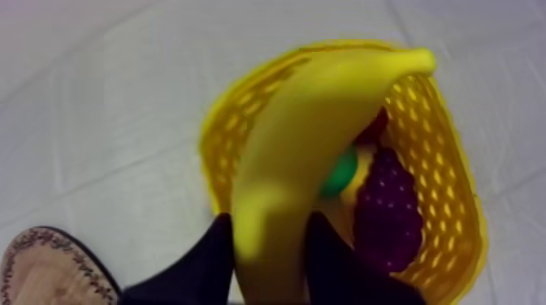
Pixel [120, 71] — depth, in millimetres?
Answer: about 351 millimetres
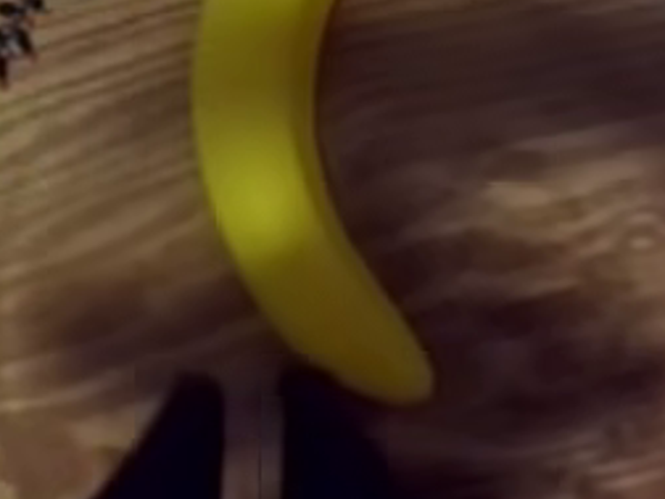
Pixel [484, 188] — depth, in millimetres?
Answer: about 272 millimetres
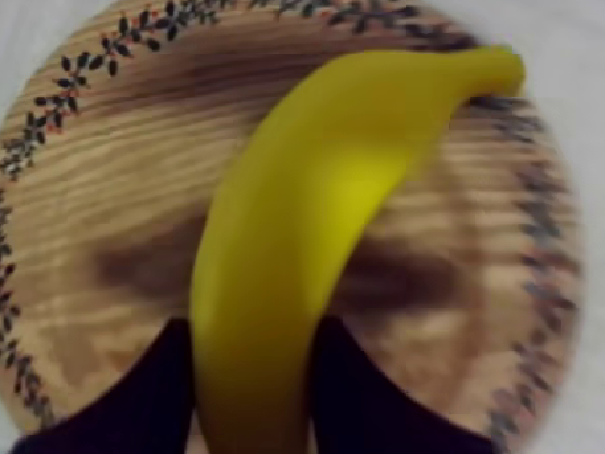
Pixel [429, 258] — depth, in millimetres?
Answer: about 220 millimetres
